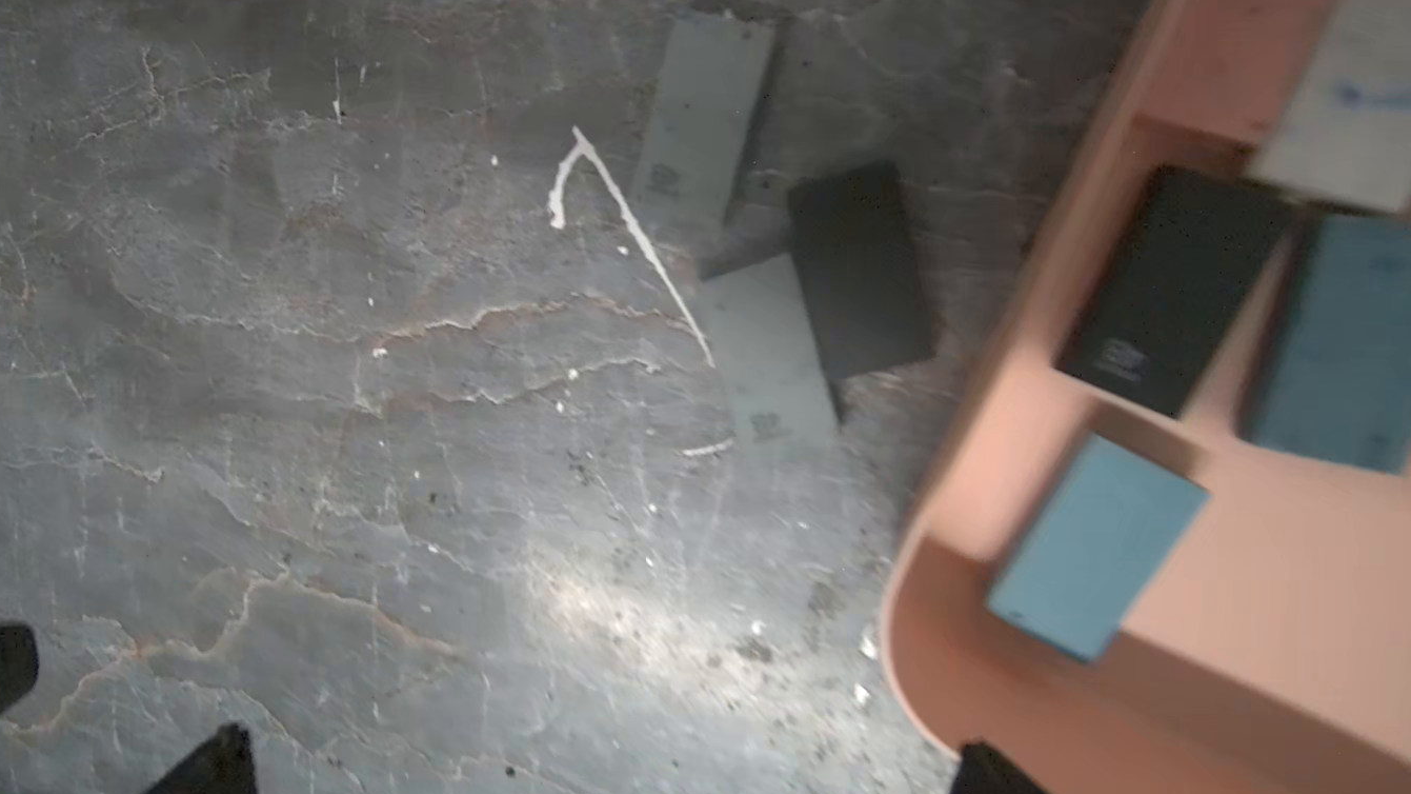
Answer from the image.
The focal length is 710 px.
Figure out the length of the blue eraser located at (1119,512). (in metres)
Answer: 0.04 metres
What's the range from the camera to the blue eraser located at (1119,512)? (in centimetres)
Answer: 16 centimetres
